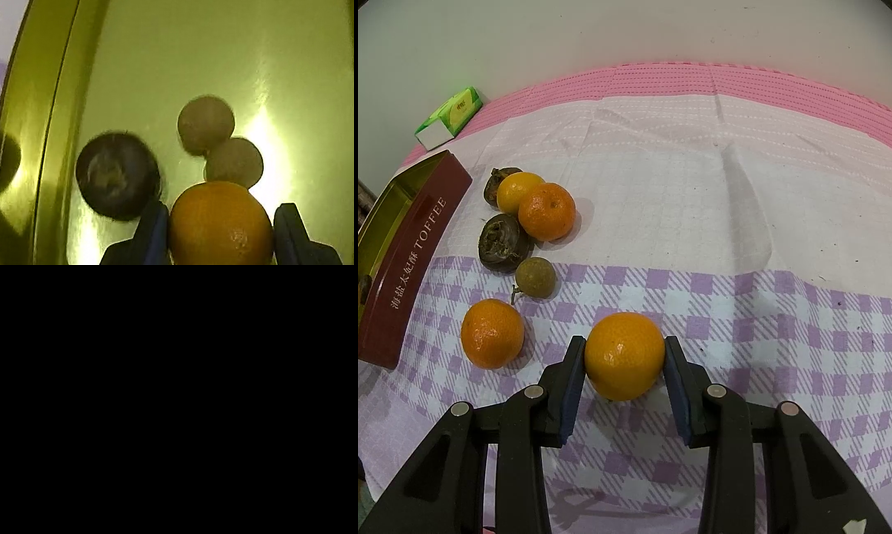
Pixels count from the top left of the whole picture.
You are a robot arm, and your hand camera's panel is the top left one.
1. Checking: how far is the longans located at [206, 124] from my camera right now?
157 millimetres
2. I'm curious how wide the longans located at [206, 124] is.
26 millimetres
3. How far apart are the tin located at [48, 44] and the longans located at [206, 124] in real space, point to point?
85 millimetres
